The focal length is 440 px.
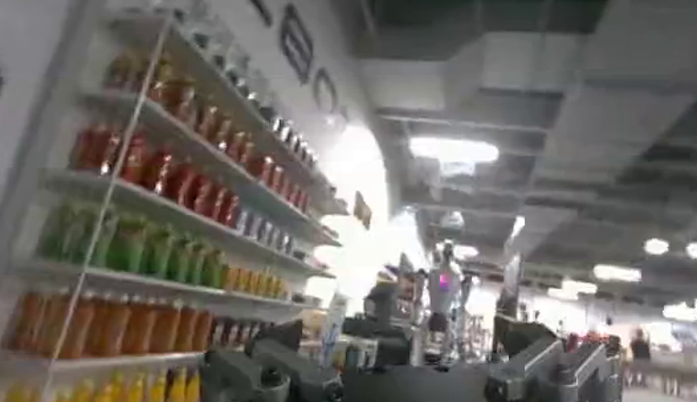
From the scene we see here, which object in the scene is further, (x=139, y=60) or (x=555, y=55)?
(x=555, y=55)

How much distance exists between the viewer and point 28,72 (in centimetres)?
165.7

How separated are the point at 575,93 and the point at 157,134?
4255 mm

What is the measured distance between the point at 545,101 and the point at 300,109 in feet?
12.153

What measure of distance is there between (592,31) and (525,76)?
39.51 inches

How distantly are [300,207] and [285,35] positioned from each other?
133.8 centimetres

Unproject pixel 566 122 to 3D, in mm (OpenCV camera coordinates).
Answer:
(2645, -949, 5174)

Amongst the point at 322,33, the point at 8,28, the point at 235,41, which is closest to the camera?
the point at 8,28

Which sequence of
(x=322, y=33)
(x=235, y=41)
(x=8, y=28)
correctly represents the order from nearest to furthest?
(x=8, y=28)
(x=235, y=41)
(x=322, y=33)

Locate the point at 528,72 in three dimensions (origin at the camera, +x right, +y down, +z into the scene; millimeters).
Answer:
(2170, -1548, 5214)

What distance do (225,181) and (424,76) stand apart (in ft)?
10.897

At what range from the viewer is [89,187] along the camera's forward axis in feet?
5.378

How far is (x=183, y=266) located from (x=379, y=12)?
4057 millimetres

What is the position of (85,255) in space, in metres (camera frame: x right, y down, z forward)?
(-0.917, 0.192, 1.589)

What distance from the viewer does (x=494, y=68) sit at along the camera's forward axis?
5.329 meters

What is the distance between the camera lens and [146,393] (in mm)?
1885

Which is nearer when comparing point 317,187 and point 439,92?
point 317,187

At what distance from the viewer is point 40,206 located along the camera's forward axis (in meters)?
1.668

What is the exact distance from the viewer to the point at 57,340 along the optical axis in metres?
1.469

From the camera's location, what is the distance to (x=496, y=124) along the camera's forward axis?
5.986 m

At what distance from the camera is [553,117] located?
5762 mm

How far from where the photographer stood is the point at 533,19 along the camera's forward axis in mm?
4617

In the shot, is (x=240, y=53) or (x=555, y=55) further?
(x=555, y=55)
